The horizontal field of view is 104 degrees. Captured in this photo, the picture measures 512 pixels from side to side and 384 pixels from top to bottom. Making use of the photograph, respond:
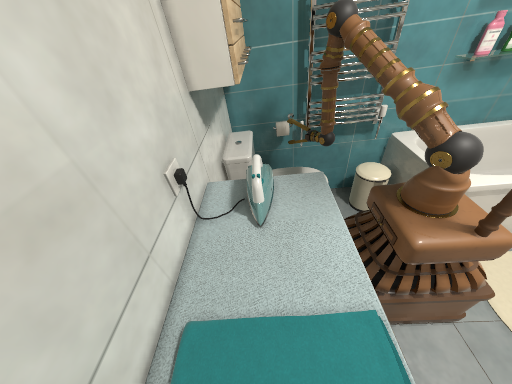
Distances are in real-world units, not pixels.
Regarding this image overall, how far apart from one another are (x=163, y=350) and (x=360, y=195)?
165.8 cm

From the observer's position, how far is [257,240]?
624 mm

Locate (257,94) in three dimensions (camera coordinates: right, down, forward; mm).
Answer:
(11, -714, 1471)

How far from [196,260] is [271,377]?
0.34 m

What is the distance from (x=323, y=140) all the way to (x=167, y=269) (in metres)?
1.04

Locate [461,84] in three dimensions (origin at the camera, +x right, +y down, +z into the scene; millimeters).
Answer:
(1453, -760, 1421)

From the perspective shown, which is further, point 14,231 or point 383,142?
point 383,142

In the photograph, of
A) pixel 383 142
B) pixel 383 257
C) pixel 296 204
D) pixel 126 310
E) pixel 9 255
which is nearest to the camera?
pixel 9 255

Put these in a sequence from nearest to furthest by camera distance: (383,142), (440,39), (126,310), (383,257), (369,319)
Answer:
(126,310) → (369,319) → (383,257) → (440,39) → (383,142)

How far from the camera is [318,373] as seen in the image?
0.36m

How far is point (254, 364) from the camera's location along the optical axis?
0.38 metres

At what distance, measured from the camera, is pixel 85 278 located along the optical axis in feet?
0.98

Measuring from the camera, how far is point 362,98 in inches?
54.76

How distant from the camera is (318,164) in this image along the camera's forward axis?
1855 mm

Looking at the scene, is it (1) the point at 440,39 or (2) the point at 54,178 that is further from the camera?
(1) the point at 440,39

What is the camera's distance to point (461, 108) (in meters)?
1.53

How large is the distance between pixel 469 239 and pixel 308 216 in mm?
577

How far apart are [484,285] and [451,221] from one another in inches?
16.54

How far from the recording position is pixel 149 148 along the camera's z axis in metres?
0.49

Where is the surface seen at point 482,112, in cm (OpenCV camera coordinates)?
(174.1, -61.1, 154.4)

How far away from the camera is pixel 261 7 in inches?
45.97

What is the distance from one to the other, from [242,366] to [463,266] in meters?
1.04

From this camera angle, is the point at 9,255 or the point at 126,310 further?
the point at 126,310
